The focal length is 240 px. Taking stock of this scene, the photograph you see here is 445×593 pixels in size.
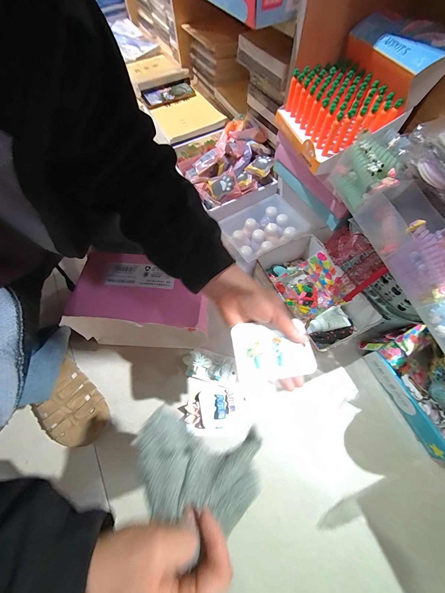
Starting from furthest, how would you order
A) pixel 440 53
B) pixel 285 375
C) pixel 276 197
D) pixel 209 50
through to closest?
pixel 209 50 → pixel 276 197 → pixel 440 53 → pixel 285 375

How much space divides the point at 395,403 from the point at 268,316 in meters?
0.367

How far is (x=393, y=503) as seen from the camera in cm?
38.3

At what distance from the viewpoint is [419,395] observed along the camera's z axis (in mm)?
439

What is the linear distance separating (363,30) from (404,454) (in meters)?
0.709

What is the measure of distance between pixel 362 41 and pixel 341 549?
805 mm

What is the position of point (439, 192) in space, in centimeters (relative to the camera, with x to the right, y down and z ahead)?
(27.9, -13.5, 30.3)

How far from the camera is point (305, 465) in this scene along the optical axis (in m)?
0.412

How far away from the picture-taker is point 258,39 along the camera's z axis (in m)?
0.456

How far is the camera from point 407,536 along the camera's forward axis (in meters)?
0.366

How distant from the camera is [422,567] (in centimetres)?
35.3

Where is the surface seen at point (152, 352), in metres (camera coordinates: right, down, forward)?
(-0.153, 0.122, 0.515)

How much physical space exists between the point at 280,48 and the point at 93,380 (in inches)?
28.47

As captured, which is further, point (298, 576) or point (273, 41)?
point (273, 41)

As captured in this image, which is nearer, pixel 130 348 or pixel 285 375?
pixel 285 375

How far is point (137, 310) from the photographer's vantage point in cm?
37.5

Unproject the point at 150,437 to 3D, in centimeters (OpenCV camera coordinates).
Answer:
(-7.8, 15.3, 25.6)

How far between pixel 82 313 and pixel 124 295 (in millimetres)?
71

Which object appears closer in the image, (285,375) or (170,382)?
(285,375)

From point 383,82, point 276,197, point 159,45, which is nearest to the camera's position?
point 383,82

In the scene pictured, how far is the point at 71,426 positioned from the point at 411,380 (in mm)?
640

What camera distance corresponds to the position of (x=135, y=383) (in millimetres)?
485

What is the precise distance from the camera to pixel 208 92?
79.4cm
